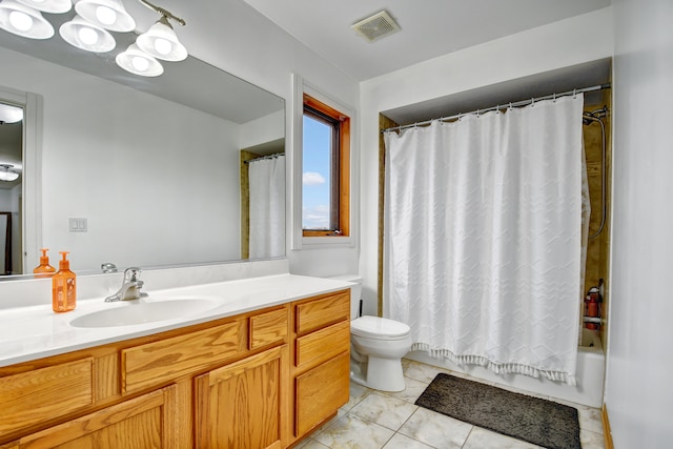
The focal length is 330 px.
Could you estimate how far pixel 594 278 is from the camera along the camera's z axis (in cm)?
251

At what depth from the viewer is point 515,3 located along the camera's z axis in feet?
6.28

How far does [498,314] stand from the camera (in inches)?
89.4

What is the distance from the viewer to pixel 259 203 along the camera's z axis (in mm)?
2023

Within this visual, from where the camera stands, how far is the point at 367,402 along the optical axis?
2061 millimetres

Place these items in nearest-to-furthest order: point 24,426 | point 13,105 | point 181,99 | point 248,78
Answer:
1. point 24,426
2. point 13,105
3. point 181,99
4. point 248,78

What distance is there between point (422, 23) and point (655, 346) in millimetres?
2030

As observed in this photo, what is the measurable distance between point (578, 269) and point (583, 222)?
1.05 ft

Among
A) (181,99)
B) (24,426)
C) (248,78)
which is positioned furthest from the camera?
(248,78)

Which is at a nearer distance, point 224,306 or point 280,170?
point 224,306

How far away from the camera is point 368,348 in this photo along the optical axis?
7.10 feet

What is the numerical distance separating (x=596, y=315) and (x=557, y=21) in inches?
77.6

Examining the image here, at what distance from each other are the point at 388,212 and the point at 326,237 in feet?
2.01

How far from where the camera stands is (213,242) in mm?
1817

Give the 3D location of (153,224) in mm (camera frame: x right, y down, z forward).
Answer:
(-869, 0, 1575)

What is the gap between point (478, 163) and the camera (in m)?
2.43

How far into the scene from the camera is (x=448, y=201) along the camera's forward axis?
2.53 meters

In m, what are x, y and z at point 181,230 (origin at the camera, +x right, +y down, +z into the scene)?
(-0.79, 0.03, 1.68)

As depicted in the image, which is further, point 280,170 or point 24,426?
point 280,170

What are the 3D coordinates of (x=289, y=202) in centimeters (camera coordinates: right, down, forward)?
(-31, -15, 221)

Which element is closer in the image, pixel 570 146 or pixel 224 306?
pixel 224 306

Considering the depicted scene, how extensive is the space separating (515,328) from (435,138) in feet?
4.83

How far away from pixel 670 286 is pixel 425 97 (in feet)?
6.91
